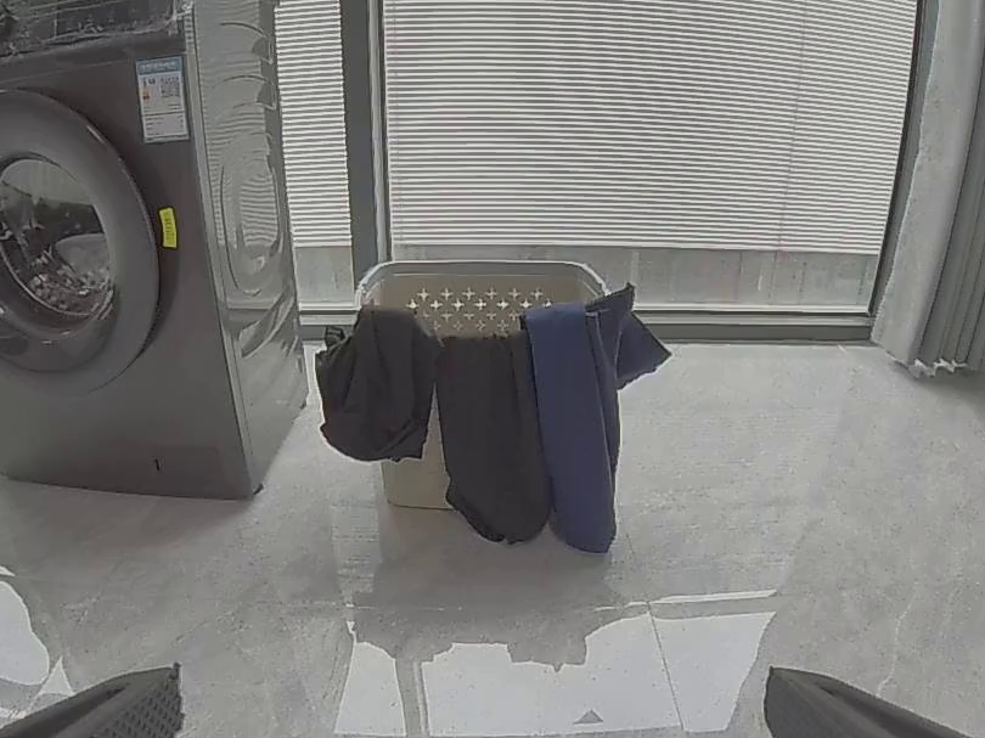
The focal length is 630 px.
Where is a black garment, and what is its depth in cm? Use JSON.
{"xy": [485, 388], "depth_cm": 87.6}
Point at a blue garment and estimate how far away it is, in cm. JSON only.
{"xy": [591, 349], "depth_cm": 83.9}
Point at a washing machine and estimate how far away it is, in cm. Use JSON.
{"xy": [88, 155], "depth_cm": 75.2}
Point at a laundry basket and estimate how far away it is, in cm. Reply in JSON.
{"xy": [461, 297], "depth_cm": 110.7}
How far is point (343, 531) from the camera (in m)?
0.969
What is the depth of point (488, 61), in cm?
144.3
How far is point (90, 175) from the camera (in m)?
0.767
